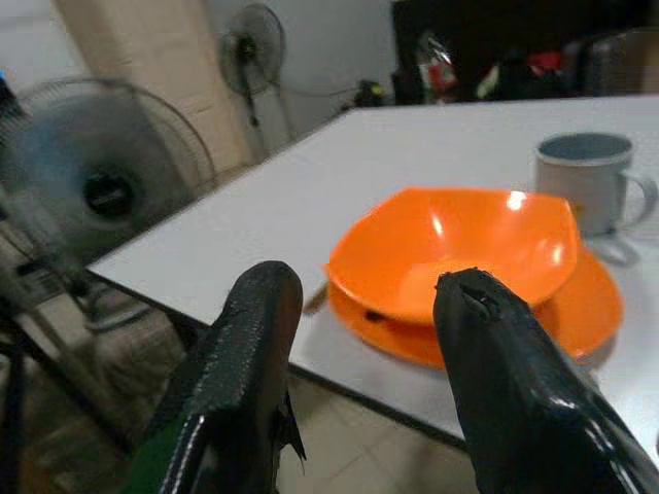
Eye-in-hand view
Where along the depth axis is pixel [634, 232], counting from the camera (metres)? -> about 0.398 m
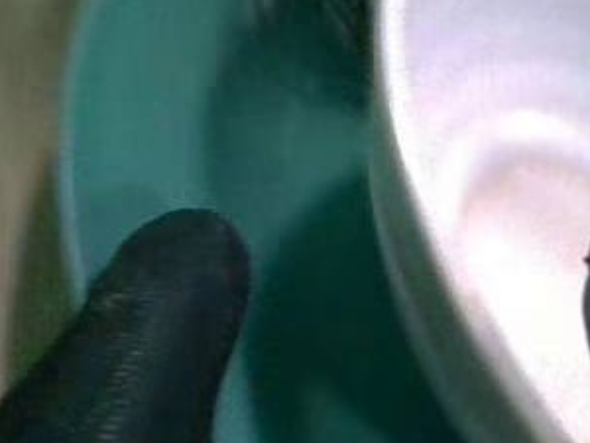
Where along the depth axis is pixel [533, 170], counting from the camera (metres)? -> about 0.176 m
